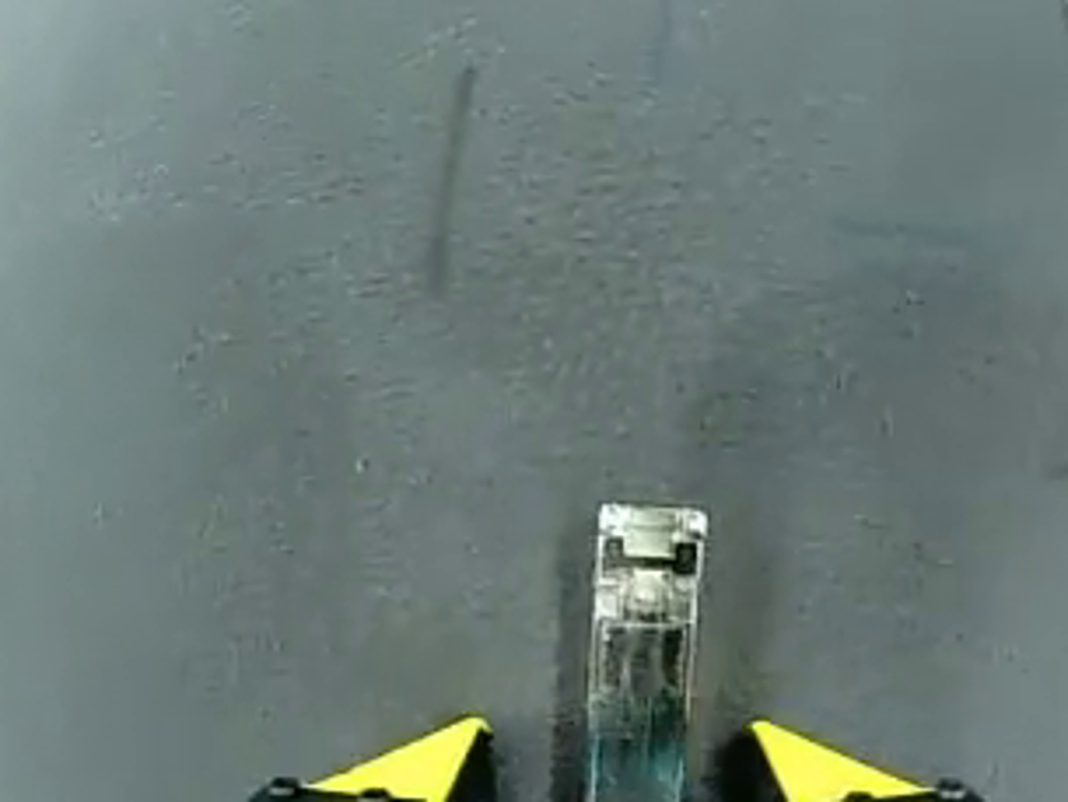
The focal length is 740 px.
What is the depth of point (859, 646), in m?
0.106
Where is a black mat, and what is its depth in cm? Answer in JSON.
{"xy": [211, 302], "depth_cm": 10.9}
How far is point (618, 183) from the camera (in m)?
0.111
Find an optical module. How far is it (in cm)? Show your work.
Location: (642, 684)
Endpoints: (587, 686), (692, 694)
Apparent span = sqrt((692 - 587)**2 + (694 - 686)**2) = 105 px
True span ~ 1.5 cm
Depth = focal length * true span / apparent span = 740 * 1.5 / 105 = 10.6 cm
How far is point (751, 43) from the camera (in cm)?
11.3
